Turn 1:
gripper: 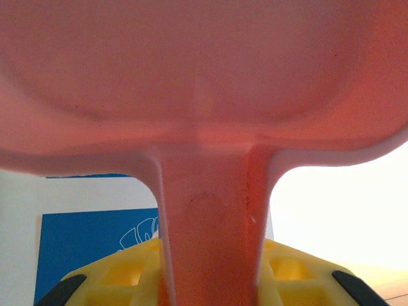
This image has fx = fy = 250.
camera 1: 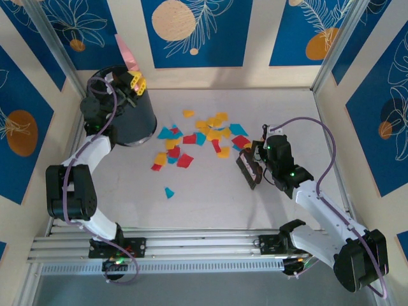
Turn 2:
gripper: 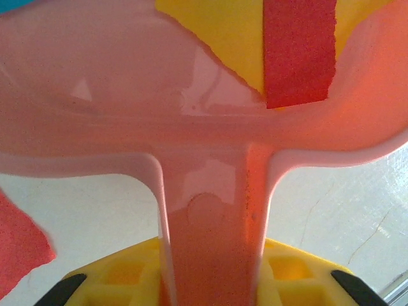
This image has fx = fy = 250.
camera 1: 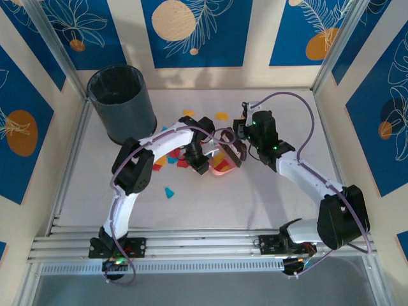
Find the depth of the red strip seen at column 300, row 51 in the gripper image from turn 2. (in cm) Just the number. 8.4
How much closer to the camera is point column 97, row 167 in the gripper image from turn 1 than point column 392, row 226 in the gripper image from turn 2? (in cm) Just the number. 12.1
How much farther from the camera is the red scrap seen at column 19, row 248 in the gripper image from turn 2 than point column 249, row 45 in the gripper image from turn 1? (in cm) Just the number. 2.7
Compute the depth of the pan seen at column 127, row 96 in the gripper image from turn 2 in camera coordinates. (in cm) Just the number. 8.5
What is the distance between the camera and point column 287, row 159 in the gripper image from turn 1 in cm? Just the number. 6.1
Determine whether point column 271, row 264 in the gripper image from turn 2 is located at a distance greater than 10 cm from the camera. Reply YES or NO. NO.
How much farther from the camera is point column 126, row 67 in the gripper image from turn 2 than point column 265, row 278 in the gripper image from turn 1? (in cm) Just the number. 2.1
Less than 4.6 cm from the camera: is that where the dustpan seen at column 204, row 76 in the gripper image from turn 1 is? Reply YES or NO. NO.
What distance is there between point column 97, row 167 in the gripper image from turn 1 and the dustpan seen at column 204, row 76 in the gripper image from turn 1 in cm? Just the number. 4.5
